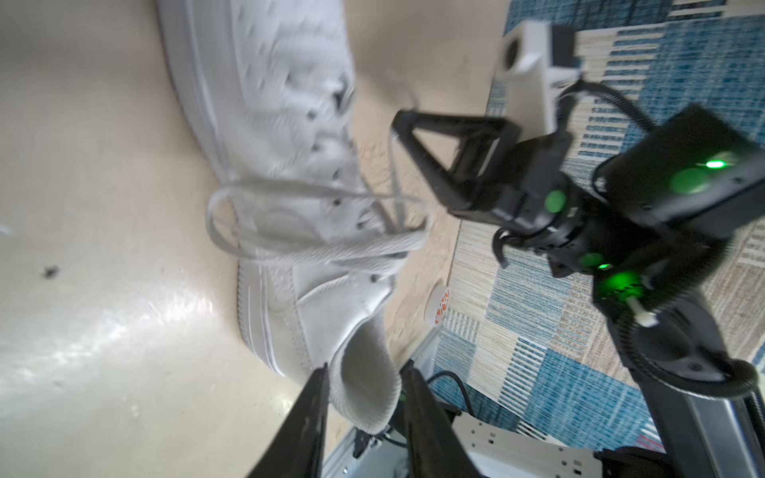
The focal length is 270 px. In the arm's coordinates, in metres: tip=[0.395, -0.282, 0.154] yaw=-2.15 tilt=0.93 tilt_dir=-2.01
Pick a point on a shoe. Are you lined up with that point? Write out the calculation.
Shoe: at (261, 62)
Spot straight below the gripper: (193, 270)
Error right in the picture ≈ 0.019 m
Error up in the picture ≈ 0.103 m
Picture right, in the arm's axes = (cos(yaw), sin(yaw)) = (cos(-2.15), sin(-2.15)) = (-0.547, -0.837)
Picture up, in the arm's axes = (-sin(yaw), cos(yaw)) = (0.837, -0.547)
Move = error right × picture right + error up × picture up = 0.019 × (-0.547, -0.837) + 0.103 × (0.837, -0.547) = (0.076, -0.072) m
Goal = tip + move = (0.395, -0.282) + (0.076, -0.072) = (0.471, -0.354) m
Distance to move = √(0.076² + (-0.072)²) = 0.105 m
Lined up (within 0.02 m)? 0.105 ≥ 0.02, so no
